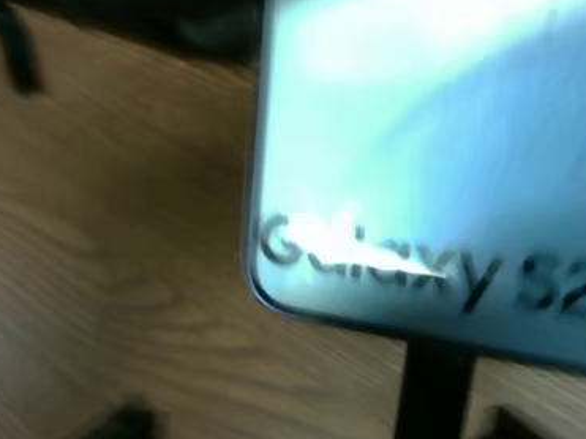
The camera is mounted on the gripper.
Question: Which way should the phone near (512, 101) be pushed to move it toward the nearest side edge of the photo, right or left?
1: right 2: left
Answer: 1

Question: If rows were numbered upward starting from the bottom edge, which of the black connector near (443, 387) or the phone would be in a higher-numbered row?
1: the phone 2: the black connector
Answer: 1

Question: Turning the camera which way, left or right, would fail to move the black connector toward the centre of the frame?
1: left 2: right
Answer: 1

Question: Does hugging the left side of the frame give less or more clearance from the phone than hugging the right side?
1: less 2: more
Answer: 2

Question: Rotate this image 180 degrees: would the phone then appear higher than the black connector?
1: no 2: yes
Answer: 1

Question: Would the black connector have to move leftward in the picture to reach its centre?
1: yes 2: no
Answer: 1

